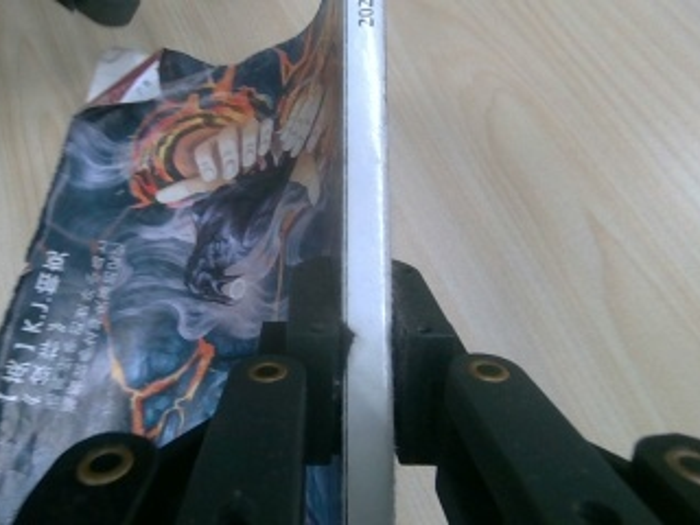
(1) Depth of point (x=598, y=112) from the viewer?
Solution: About 22.3 cm
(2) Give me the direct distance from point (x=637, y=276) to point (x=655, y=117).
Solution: About 7.9 cm
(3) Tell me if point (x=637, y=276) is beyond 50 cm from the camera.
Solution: No
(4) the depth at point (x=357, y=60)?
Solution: About 8.6 cm
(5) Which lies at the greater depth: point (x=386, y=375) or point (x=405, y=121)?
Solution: Point (x=405, y=121)
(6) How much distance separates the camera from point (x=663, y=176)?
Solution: About 21.3 cm
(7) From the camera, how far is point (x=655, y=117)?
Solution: About 22.4 cm
